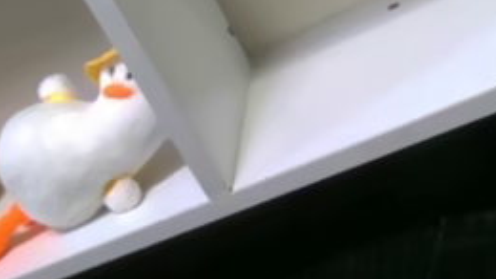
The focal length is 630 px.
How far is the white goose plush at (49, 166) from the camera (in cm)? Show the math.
True size ≈ 7.5 cm
Edge pixels: (26, 110), (74, 226)
Apparent size = √((74 - 26)² + (226 - 110)²) = 126 px
Depth = focal length × true size / apparent size = 630 × 7.5 / 126 = 37.5 cm
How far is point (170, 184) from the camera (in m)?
0.365
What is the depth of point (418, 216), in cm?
37.9
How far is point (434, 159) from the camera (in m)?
0.418
